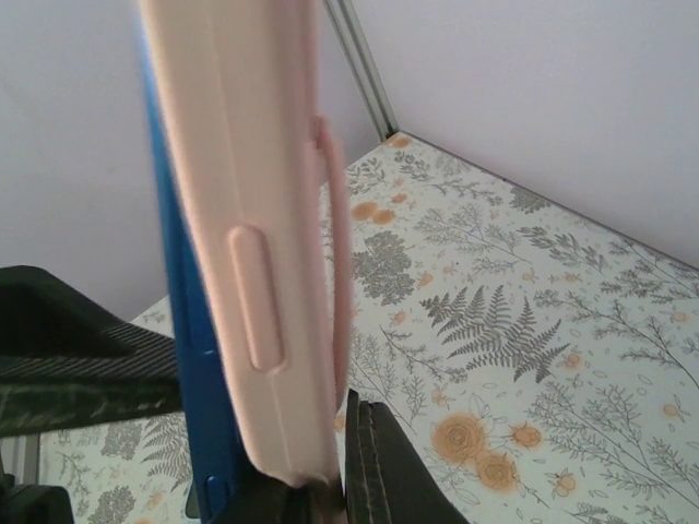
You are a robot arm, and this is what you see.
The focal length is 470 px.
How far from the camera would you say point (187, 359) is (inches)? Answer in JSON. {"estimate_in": 2.4}
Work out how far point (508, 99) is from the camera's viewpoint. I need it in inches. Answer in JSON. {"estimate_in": 20.6}
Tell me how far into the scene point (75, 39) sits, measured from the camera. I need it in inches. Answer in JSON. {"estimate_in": 22.4}
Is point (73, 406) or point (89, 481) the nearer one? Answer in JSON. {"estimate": "point (73, 406)"}
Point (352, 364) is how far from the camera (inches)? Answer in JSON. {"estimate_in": 20.1}
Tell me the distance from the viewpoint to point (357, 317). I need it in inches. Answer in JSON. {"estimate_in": 21.8}
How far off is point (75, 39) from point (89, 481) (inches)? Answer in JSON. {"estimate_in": 21.4}
